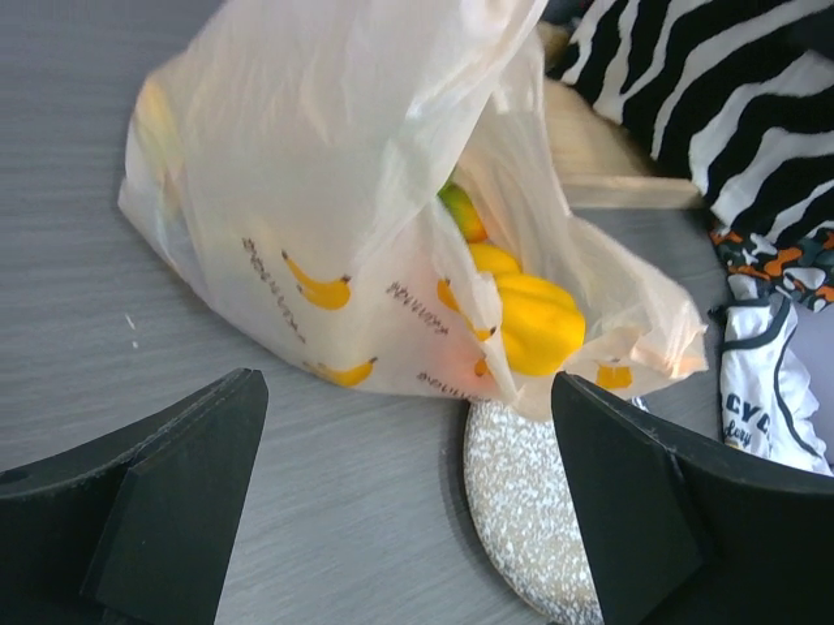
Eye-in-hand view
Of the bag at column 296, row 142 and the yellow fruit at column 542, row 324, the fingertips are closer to the bag.
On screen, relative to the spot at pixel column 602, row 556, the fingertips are higher.
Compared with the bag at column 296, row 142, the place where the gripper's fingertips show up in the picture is lower.
